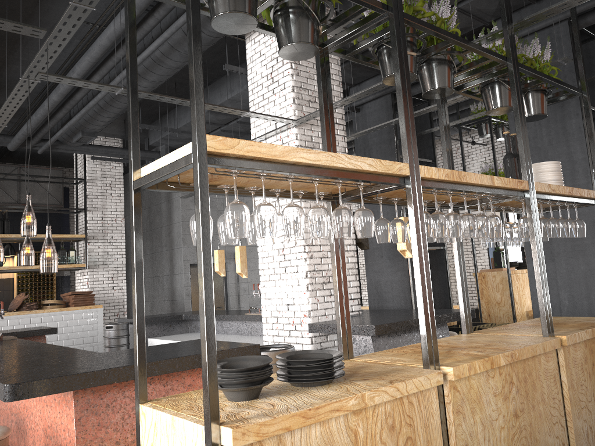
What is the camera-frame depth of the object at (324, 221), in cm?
272.0
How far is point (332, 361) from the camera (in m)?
2.29
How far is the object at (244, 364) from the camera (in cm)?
210.3
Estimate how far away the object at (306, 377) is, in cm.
230.1
